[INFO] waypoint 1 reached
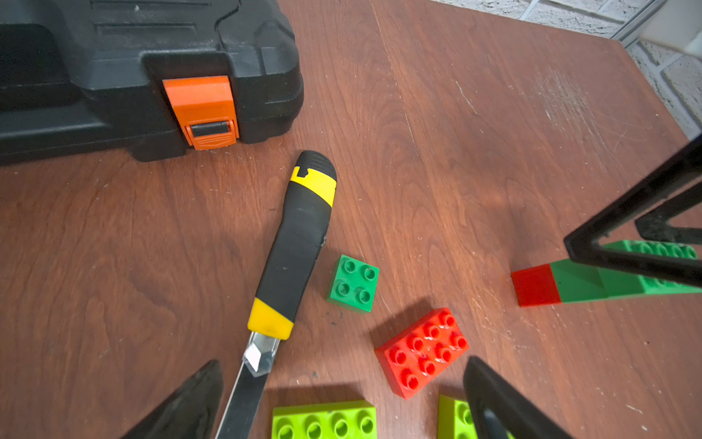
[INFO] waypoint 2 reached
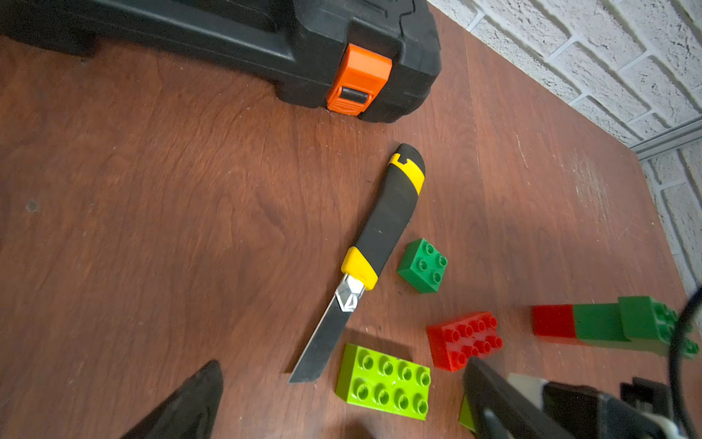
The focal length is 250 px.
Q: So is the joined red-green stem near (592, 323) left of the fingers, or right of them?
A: right
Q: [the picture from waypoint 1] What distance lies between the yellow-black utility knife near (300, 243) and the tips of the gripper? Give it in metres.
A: 0.101 metres
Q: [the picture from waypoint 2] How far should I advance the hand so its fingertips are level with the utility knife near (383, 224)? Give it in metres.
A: 0.119 metres
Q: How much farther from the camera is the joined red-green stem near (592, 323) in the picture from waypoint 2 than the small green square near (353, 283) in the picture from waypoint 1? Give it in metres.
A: 0.051 metres
